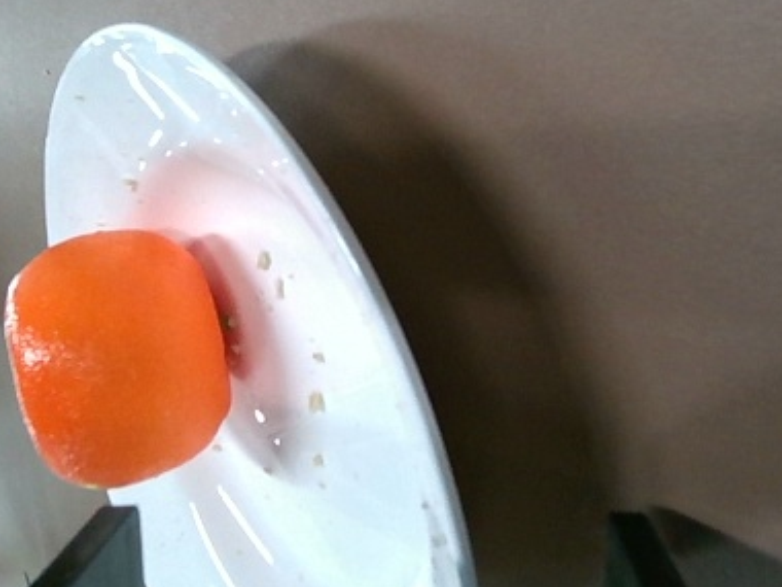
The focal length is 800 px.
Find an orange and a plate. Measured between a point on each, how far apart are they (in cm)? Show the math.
Orange: at (114, 330), depth ≈ 20.6 cm
Plate: at (311, 585), depth ≈ 23.0 cm
Difference across the image ≈ 9.0 cm
Depth difference = 23.0 - 20.6 = 2.4 cm
Total distance = sqrt(difference across the image^2 + depth difference^2) = sqrt(9.0^2 + 2.4^2) = 9.3 cm
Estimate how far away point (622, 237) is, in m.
0.137
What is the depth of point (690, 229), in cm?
12.6
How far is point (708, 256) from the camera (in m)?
0.125
